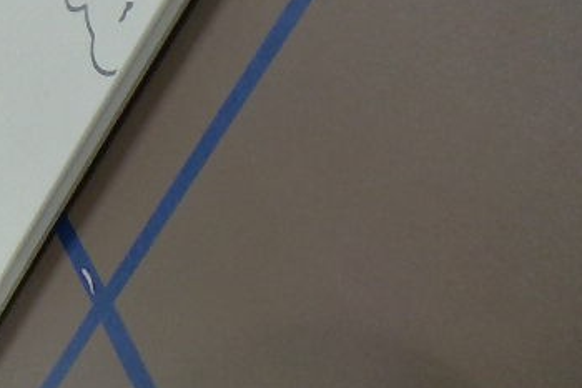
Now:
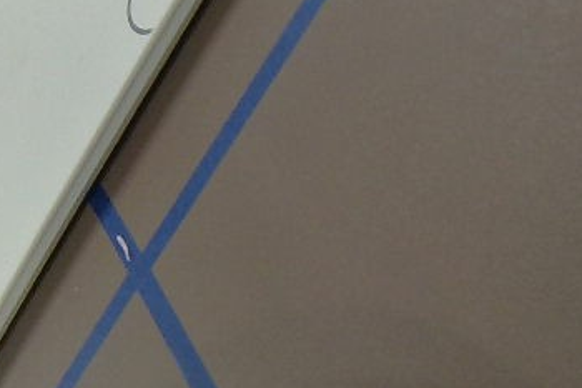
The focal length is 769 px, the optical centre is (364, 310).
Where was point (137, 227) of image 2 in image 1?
[101, 261]
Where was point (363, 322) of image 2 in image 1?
[300, 369]
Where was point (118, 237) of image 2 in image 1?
[83, 269]
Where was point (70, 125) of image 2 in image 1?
[38, 156]
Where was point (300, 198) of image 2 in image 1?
[246, 250]
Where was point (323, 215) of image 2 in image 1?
[267, 267]
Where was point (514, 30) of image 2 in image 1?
[432, 113]
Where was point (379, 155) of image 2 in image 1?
[316, 216]
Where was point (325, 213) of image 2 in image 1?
[268, 266]
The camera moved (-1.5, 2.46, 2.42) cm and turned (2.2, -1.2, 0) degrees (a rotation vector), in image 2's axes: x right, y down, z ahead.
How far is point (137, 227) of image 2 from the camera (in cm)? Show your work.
In image 1: (101, 261)
Lens distortion: small
Corrected for the turn = (101, 261) rotated by (-2.2, 1.2, 0) degrees = (119, 291)
Shift in y = 291 - 227 = 64 px
Pixels from centre = 291 - 310 = -19 px
Depth = (focal length * move down - pixels from centre * move ahead) / shift = (769 * 2.46 - (-19) * 2.42) / 64 = (1891.74 - (-45.98)) / 64 = 1937.72 / 64 = 30.3 cm
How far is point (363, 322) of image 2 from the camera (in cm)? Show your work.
In image 1: (300, 369)
Lens distortion: small
Corrected for the turn = (300, 369) rotated by (-2.2, 1.2, 0) degrees = (316, 399)
Shift in y = 399 - 322 = 77 px
Pixels from centre = 399 - 310 = 89 px
Depth = (focal length * move down - pixels from centre * move ahead) / shift = (769 * 2.46 - 89 * 2.42) / 77 = (1891.74 - 215.38) / 77 = 1676.36 / 77 = 21.8 cm
